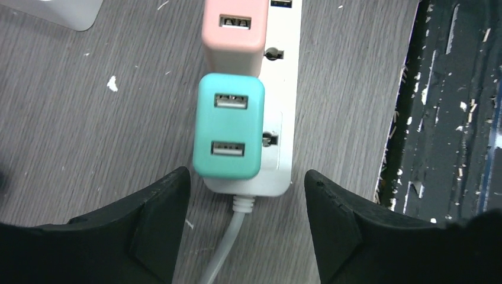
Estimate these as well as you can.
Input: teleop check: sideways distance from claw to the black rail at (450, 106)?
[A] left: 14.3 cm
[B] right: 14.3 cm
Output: [B] right: 14.3 cm
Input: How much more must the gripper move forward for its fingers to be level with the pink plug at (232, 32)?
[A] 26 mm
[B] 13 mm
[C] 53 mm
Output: [B] 13 mm
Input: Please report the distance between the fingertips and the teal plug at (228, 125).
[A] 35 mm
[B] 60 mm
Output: [B] 60 mm
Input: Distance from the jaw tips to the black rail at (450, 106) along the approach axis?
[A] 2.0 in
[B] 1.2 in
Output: [A] 2.0 in
